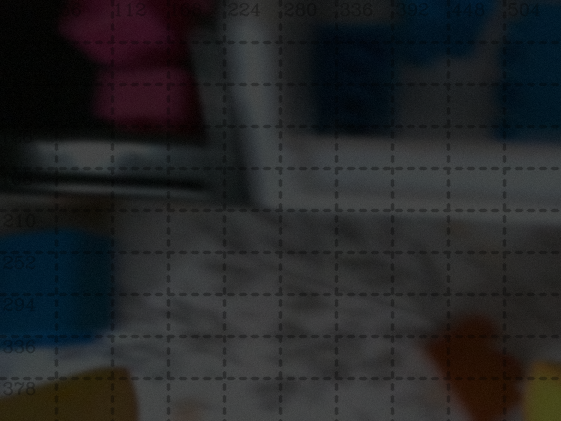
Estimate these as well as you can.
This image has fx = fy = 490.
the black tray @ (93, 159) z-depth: 18 centimeters
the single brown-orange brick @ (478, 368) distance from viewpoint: 18 centimeters
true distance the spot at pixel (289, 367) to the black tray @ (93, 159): 11 centimeters
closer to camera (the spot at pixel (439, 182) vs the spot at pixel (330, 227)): the spot at pixel (439, 182)
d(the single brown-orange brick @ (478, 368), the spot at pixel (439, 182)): 7 centimeters
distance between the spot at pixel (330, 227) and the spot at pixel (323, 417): 7 centimeters
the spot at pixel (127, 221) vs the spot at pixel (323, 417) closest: the spot at pixel (323, 417)
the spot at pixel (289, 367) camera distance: 19 centimeters
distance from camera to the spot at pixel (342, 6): 21 centimeters
